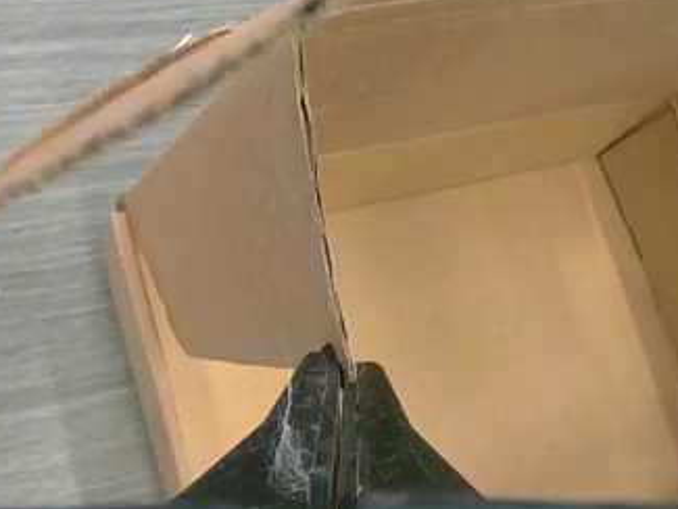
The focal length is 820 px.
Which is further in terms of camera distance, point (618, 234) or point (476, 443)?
point (618, 234)

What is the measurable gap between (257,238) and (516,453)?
0.750 feet

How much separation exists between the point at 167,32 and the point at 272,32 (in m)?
0.273

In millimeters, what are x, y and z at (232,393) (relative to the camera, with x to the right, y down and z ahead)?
(-43, 56, 330)

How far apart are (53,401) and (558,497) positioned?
22.4cm

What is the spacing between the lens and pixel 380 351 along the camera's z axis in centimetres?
35.8

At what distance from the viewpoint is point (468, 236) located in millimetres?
388

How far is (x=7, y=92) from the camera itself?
0.344 meters

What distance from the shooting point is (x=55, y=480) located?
0.306 m

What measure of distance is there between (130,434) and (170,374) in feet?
0.093

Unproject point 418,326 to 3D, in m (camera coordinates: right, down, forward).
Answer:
(0.036, 0.032, 0.367)

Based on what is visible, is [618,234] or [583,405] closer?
[583,405]

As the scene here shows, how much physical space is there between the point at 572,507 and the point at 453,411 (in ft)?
1.095

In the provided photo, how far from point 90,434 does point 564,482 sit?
0.682 ft

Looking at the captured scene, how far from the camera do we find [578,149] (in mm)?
387

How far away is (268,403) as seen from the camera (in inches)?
13.14

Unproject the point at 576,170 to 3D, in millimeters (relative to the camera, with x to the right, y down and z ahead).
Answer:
(121, -43, 417)

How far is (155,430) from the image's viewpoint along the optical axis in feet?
1.016

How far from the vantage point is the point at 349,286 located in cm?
36.2

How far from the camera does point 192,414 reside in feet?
1.056
